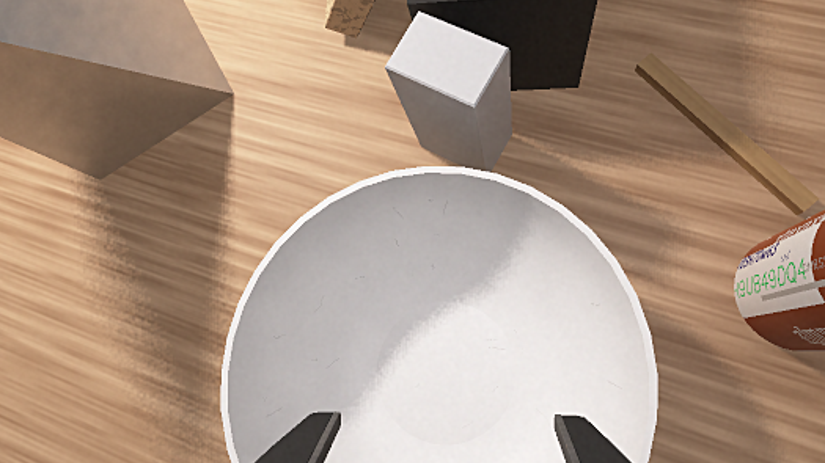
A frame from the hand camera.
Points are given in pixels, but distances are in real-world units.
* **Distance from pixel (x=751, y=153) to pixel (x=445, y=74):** 158 mm
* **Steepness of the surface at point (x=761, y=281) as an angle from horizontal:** 89 degrees
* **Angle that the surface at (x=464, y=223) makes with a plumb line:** 38 degrees
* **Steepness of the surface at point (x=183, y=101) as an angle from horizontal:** 90 degrees
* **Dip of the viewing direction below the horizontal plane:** 70 degrees
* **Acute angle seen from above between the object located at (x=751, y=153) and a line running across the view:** 51 degrees
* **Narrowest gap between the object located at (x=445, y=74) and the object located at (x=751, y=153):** 74 mm
